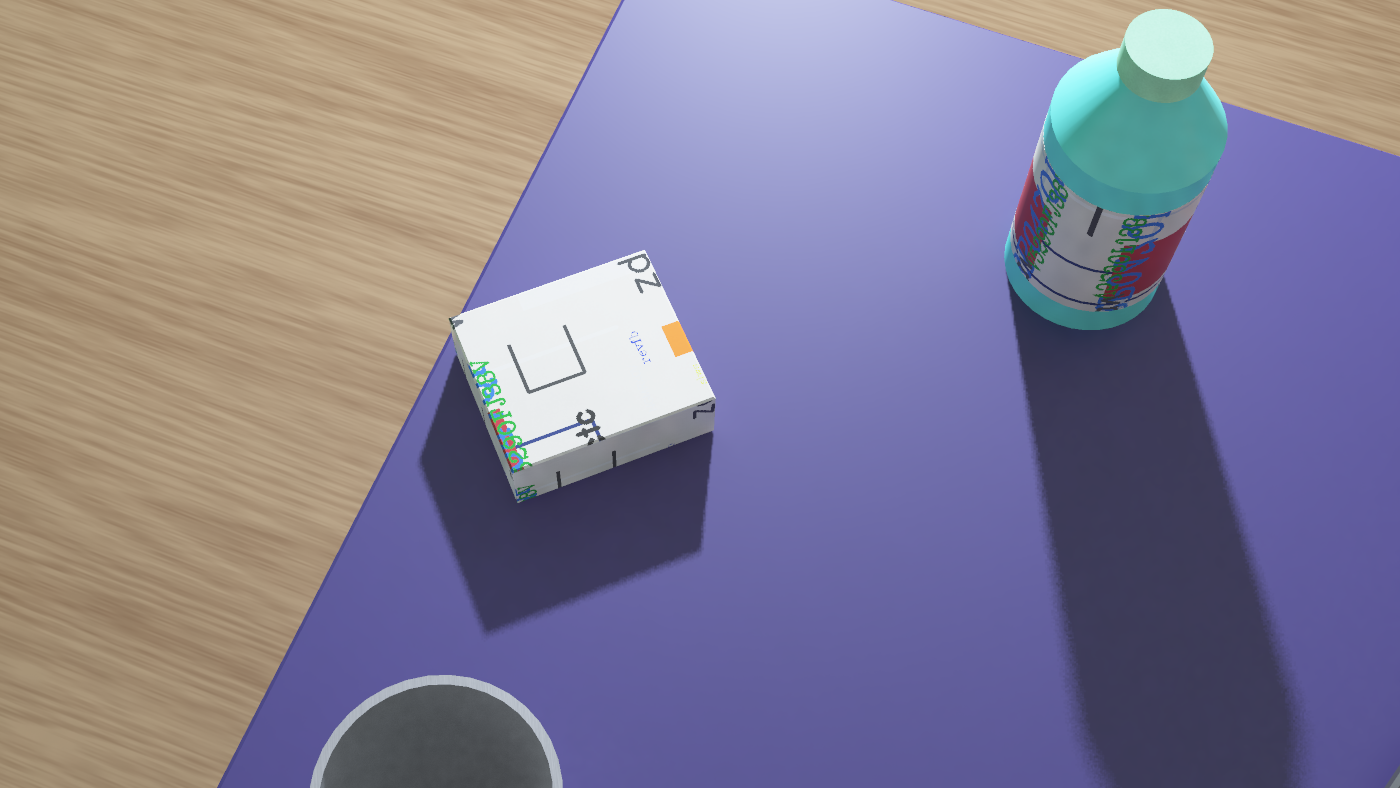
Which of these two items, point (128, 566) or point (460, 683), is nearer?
point (460, 683)

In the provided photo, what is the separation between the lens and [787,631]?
0.655m

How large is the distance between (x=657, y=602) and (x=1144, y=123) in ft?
0.802

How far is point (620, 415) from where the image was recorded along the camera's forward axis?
26.09 inches

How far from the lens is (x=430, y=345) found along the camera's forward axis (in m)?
1.407

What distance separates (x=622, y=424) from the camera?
661 mm

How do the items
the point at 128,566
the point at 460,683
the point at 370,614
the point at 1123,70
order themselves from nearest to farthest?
the point at 460,683 → the point at 1123,70 → the point at 370,614 → the point at 128,566

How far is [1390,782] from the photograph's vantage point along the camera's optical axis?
626 mm

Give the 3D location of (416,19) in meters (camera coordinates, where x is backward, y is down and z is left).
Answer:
(-1.555, -0.327, 0.248)

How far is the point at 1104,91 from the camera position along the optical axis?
2.041ft

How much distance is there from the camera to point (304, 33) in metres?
1.546

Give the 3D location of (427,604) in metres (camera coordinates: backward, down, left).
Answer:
(-0.657, 0.078, 0.101)

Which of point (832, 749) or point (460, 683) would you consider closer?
point (460, 683)

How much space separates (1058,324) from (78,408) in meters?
0.909

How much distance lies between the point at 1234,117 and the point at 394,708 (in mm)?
446

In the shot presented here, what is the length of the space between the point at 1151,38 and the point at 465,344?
27.2 centimetres

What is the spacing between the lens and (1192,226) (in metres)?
0.739
